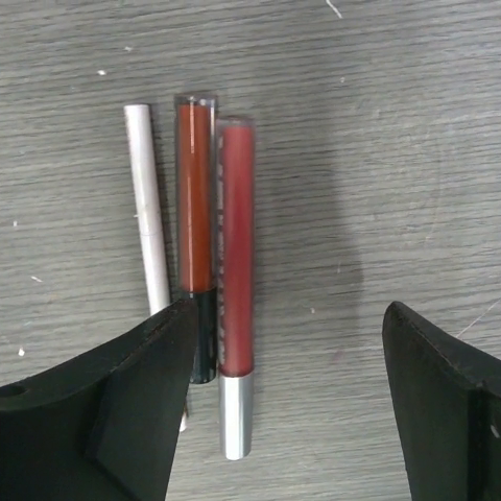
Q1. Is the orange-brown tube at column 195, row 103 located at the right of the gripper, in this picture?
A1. No.

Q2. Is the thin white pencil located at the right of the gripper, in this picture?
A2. No.

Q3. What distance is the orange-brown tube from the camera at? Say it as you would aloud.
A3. Fourteen centimetres.

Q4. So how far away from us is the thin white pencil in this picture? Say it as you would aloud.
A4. Fifteen centimetres.

